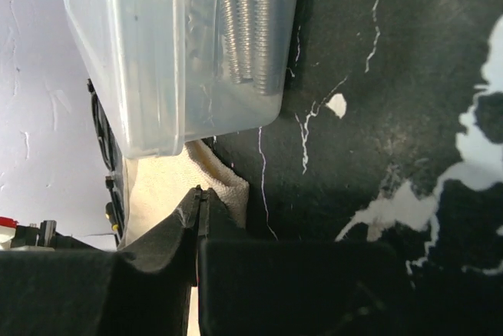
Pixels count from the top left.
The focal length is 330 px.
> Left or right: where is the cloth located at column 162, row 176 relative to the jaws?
The cloth located at column 162, row 176? left.
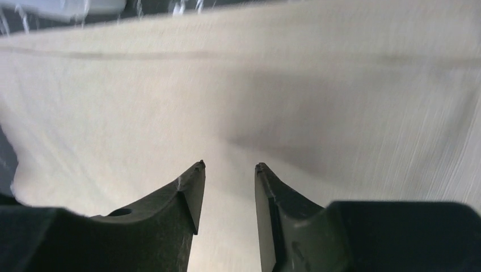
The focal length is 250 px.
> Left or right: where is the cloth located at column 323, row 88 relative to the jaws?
The cloth located at column 323, row 88? right.
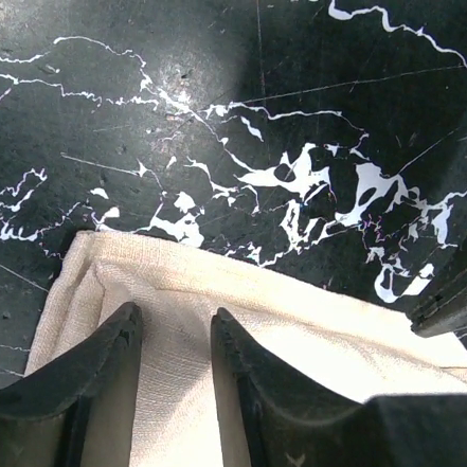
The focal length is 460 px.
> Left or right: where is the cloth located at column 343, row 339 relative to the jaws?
The cloth located at column 343, row 339? right.
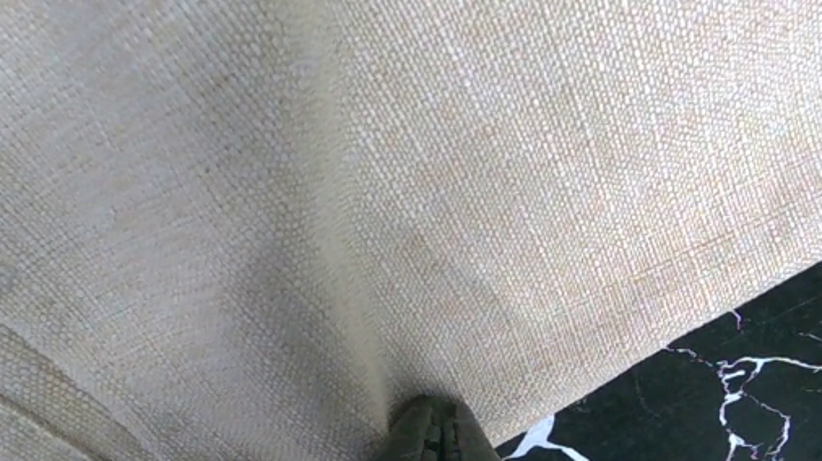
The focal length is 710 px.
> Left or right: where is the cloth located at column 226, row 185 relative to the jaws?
The cloth located at column 226, row 185? left.
